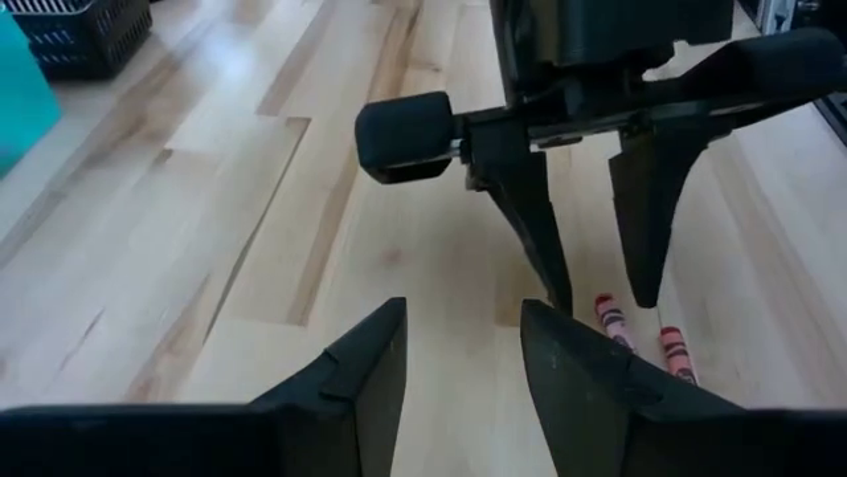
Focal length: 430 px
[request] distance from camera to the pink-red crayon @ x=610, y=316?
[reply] 19.8cm.
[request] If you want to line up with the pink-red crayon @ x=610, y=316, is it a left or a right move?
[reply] Right.
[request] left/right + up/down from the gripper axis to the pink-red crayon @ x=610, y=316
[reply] 7.4cm to the right, 4.4cm down.
